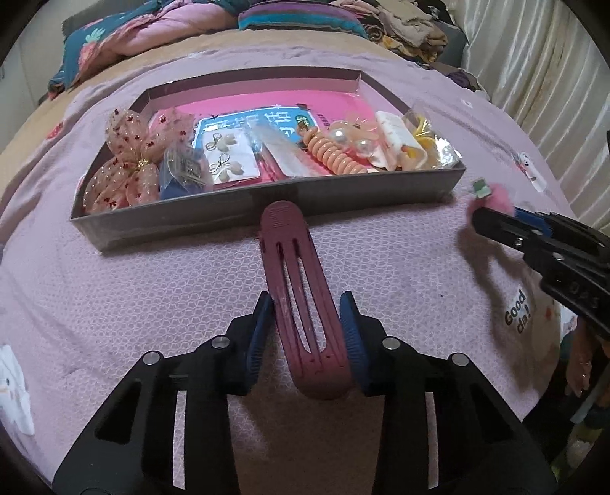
line length the lilac bedspread seen at column 153, row 305 to the shallow grey box seen at column 228, row 208 (cm): 7.4
distance camera to the long maroon hair clip seen at column 297, row 282 (cm): 12.0
distance camera to the sheer bow seen at column 128, row 160 (cm): 13.7
the shallow grey box seen at column 228, row 208 depth (cm): 12.9
estimated depth of the lilac bedspread seen at column 153, row 305 (cm): 11.3
point column 167, row 254 to the sheer bow seen at column 128, row 160 straight line (cm): 8.9
point column 182, row 268 or point column 378, row 130 farther away: point column 378, row 130
depth reading for point column 400, row 275 (cm): 13.9
